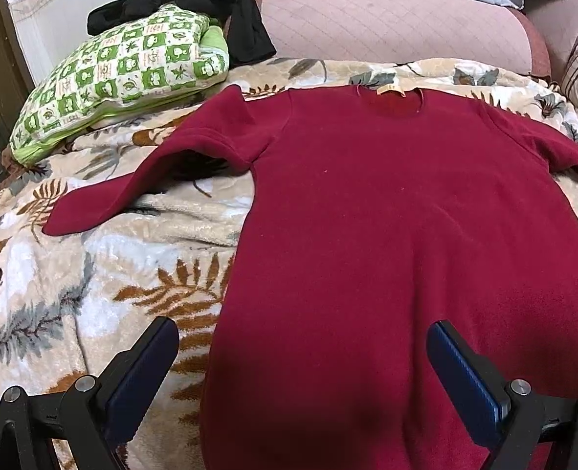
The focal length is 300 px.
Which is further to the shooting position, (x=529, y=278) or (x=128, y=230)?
(x=128, y=230)

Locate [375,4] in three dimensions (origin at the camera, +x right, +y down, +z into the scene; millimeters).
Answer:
(174, -487, 479)

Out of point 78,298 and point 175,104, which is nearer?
point 78,298

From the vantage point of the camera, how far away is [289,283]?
0.710 ft

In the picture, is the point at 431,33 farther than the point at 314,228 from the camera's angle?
Yes

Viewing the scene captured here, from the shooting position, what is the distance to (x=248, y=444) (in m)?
0.139

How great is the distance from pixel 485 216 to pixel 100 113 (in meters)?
0.628

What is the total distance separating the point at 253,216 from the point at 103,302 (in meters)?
0.159

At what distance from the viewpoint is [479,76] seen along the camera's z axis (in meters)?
0.476

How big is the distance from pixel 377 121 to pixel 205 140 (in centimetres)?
22.9

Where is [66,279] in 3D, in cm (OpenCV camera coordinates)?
(-23.7, 4.4, 25.4)

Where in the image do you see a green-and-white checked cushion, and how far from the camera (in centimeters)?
(120, 78), 42.5 centimeters

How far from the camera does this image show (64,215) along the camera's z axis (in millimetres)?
325

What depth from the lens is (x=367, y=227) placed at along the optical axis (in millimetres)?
248

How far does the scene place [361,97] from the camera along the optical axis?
42.7 centimetres

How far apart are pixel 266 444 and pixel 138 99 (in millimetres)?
550

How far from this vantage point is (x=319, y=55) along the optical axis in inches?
20.82

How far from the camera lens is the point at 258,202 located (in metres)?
0.285
